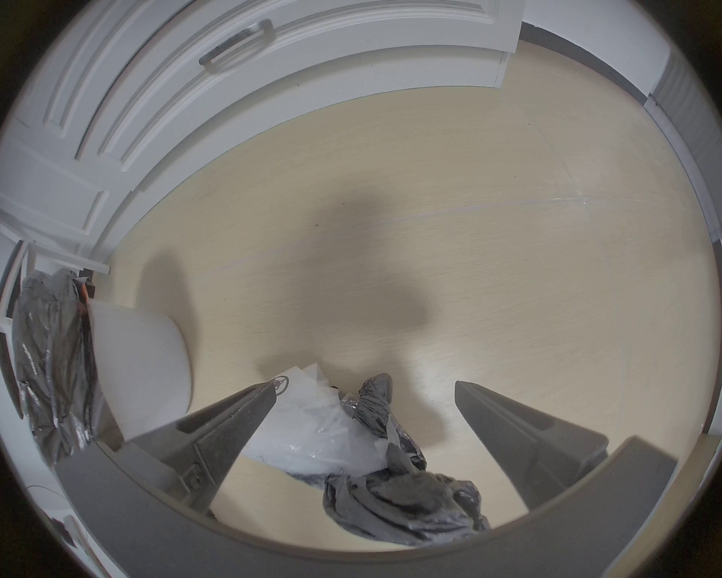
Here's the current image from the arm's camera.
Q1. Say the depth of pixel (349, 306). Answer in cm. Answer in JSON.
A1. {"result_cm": 19.3}

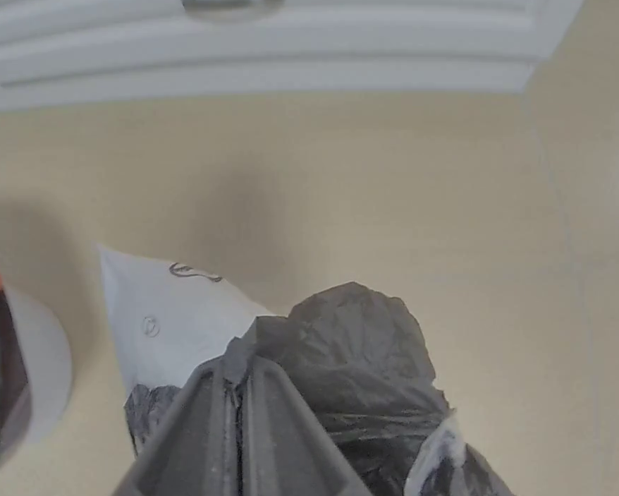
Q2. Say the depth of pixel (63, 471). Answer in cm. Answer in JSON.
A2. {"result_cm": 31.8}

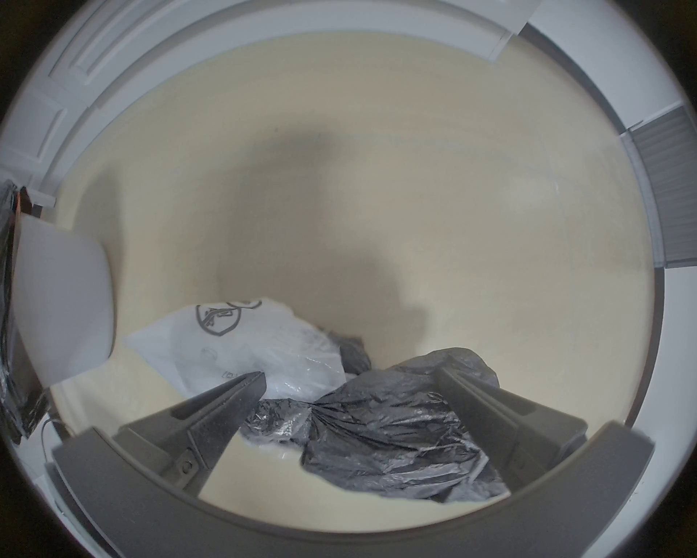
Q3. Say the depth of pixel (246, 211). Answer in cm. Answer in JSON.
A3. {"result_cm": 14.1}

